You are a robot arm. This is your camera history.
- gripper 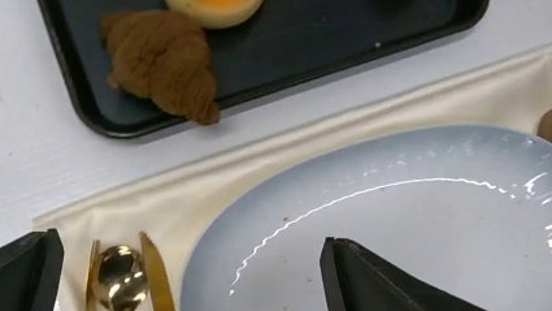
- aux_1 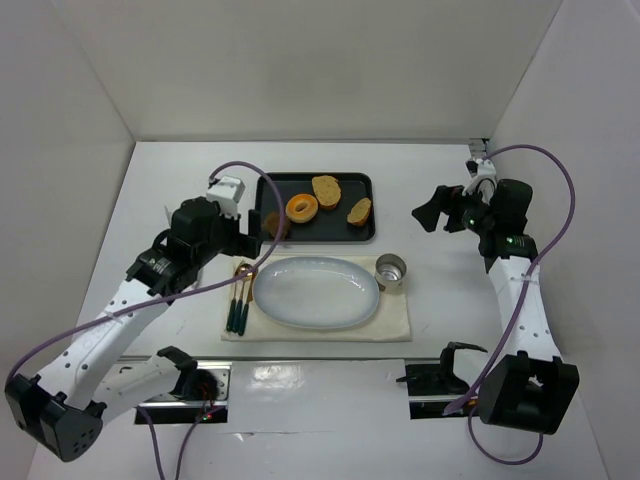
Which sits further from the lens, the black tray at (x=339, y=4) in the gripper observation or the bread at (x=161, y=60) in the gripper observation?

black tray

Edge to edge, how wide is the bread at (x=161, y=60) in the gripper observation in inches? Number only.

2.6

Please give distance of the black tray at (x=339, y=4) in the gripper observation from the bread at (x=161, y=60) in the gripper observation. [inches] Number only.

6.8

